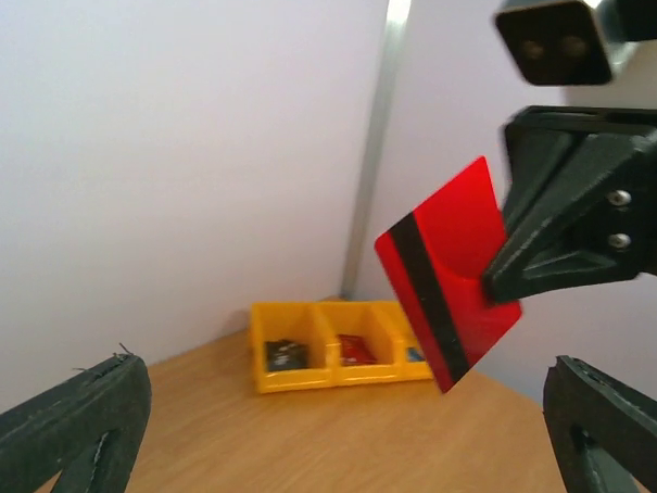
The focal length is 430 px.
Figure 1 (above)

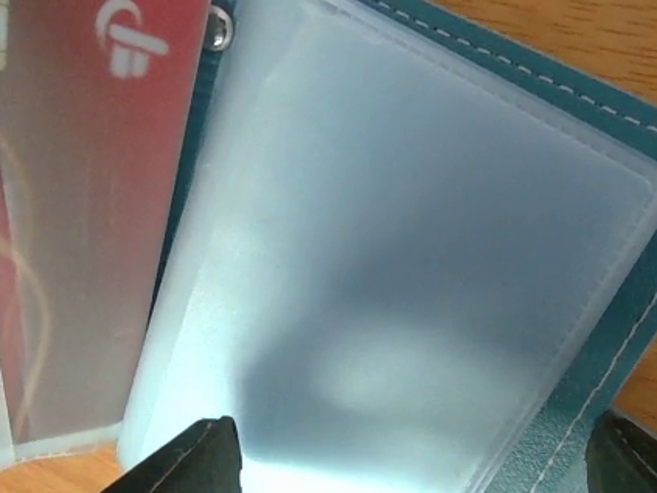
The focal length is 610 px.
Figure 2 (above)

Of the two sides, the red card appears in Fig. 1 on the right.
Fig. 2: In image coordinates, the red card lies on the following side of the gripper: left.
